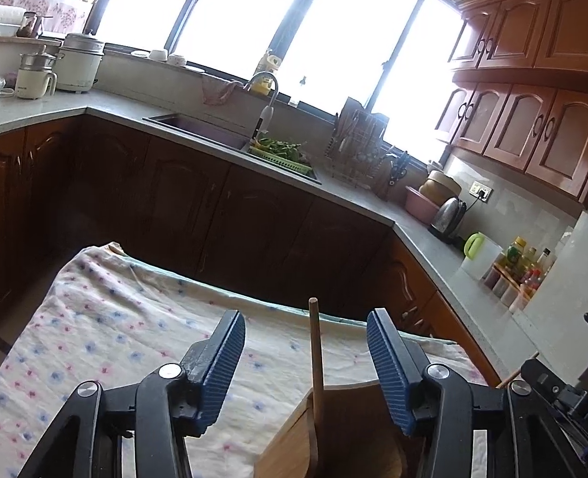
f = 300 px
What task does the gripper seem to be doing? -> It seems to be reaching toward a brown cardboard box on the patterned cloth, perhaps to grasp one of its flaps.
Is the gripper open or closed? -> It is open.
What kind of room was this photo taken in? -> A kitchen.
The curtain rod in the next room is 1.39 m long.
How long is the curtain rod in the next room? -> The curtain rod in the next room is 1.39 m long.
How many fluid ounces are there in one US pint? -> There are 16 US fluid ounces in one US pint.
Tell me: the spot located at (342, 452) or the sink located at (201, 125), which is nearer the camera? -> The spot located at (342, 452)
